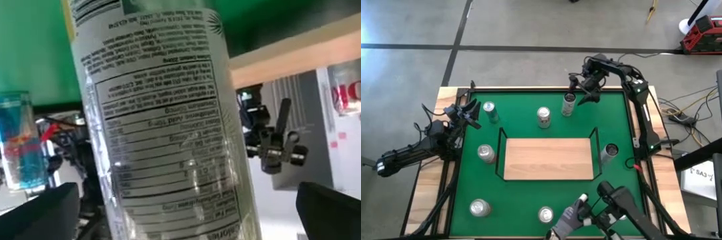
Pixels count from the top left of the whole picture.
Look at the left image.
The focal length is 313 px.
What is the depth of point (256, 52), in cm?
27.7
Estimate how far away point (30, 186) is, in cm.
43.8
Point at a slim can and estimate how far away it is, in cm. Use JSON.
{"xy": [158, 167], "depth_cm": 9.8}
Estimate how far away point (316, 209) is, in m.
0.10
